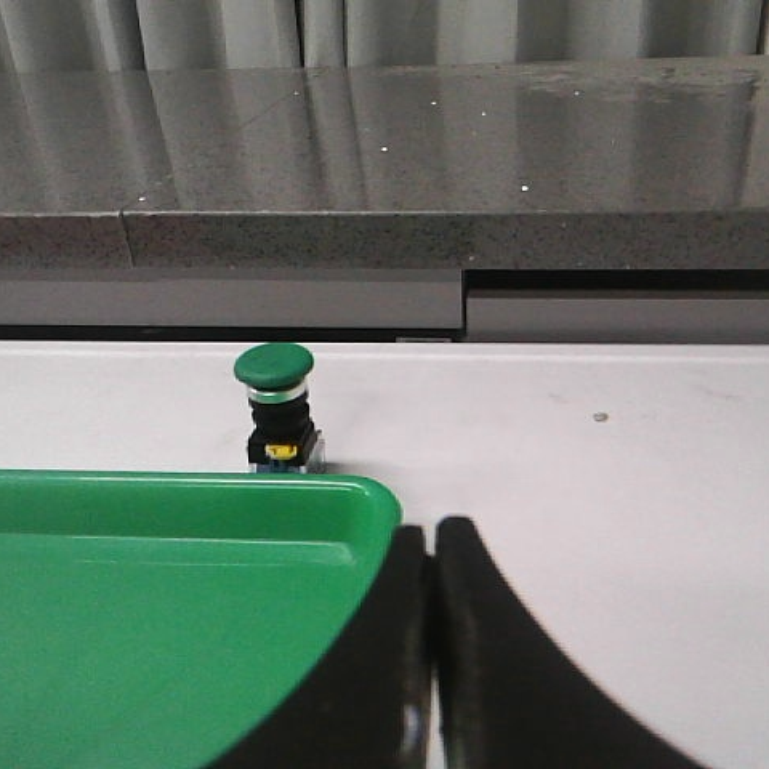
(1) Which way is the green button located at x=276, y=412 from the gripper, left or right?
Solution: Left.
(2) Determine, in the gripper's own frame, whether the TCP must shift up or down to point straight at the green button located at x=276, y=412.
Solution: Down.
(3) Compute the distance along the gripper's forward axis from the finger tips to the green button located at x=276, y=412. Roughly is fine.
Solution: 25 cm.
